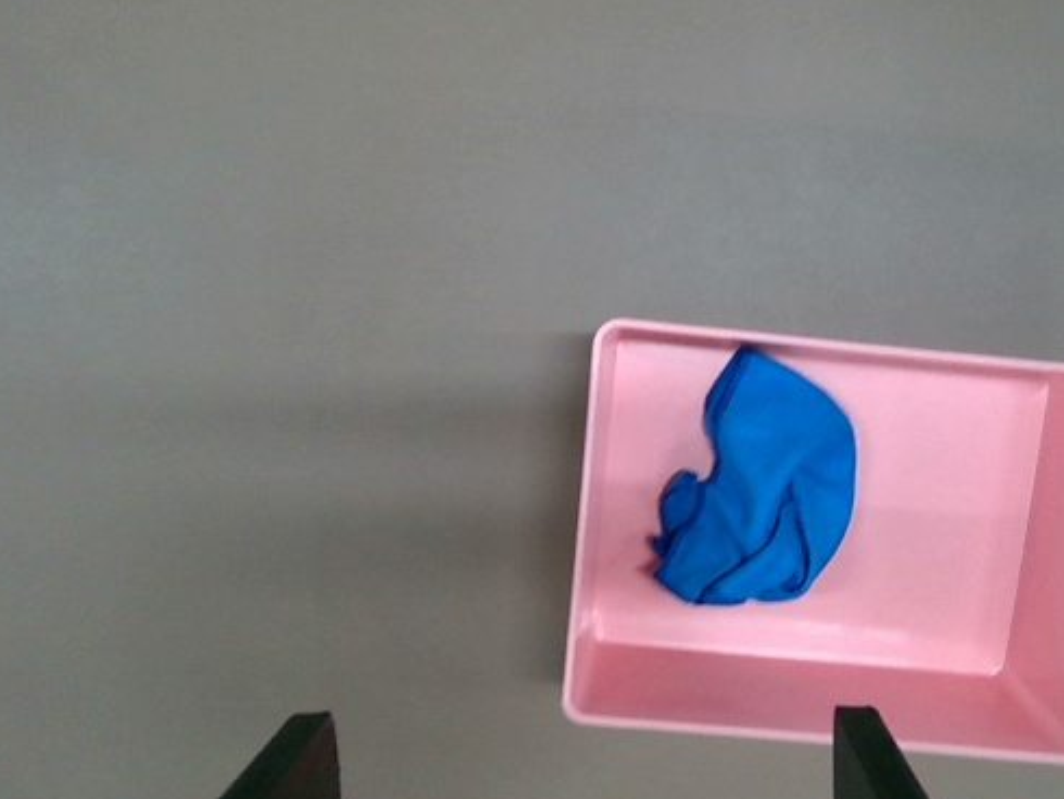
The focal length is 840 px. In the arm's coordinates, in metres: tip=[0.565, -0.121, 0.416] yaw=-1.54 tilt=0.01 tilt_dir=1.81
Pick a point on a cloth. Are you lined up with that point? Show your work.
Cloth: at (750, 533)
Where the gripper would land: (627, 432)
Error right in the image ≈ 0.079 m
Error up in the image ≈ -0.060 m
Image right, in the arm's axes = (cos(yaw), sin(yaw)) = (cos(-1.54), sin(-1.54)) = (0.031, -1.000)
Image up, in the arm's axes = (-sin(yaw), cos(yaw)) = (1.000, 0.031)
Move = error right × image right + error up × image up = 0.079 × (0.031, -1.000) + (-0.060) × (1.000, 0.031) = (-0.058, -0.081) m
Goal = tip + move = (0.565, -0.121) + (-0.058, -0.081) = (0.507, -0.202) m
Length of the move = √((-0.058)² + (-0.081)²) = 0.100 m
Lined up (within 0.02 m)? 0.100 ≥ 0.02, so no
